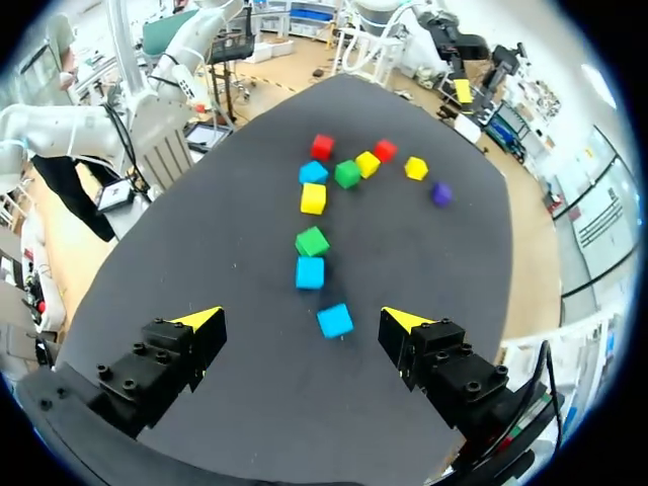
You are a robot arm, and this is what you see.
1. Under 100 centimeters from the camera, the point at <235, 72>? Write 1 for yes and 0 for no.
0
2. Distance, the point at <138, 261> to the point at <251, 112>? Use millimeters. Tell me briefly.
A string stretched from the point at <138, 261> to the point at <251, 112> would measure 1738 millimeters.
